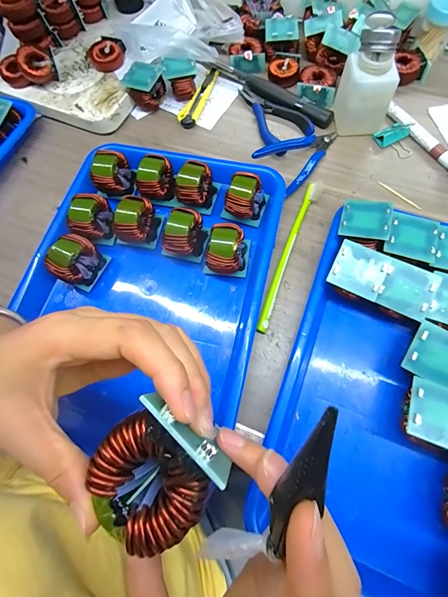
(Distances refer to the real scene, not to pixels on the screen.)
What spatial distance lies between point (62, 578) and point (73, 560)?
0.050ft

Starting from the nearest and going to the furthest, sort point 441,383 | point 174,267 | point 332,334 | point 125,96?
point 441,383, point 332,334, point 174,267, point 125,96

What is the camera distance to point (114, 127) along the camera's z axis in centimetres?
41.6

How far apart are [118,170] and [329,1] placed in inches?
14.96

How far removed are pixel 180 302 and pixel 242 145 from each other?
23.1 centimetres

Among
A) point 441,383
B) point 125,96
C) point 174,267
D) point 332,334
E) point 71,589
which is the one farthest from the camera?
point 125,96

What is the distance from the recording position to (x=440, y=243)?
0.939 ft

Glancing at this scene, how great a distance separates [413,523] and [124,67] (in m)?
0.603

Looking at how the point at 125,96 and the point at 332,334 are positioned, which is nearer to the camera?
the point at 332,334

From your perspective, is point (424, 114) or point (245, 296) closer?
point (245, 296)

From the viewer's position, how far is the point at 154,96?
41.0cm

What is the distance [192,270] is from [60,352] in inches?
8.91

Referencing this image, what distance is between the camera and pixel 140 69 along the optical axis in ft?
1.307

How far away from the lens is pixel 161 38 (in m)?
0.371

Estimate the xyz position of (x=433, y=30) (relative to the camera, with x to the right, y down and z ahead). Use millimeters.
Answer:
(285, -365, 369)

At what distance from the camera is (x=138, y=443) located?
5.36 inches

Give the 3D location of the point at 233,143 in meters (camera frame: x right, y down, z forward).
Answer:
(0.014, -0.215, 0.408)

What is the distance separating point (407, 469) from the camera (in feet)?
0.925

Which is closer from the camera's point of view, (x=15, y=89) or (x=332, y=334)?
(x=332, y=334)

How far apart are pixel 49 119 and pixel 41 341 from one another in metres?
0.447

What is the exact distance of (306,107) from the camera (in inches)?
15.29

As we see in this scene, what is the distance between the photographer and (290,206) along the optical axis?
1.196 feet

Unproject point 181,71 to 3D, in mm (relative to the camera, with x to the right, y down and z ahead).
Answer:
(-56, -307, 393)
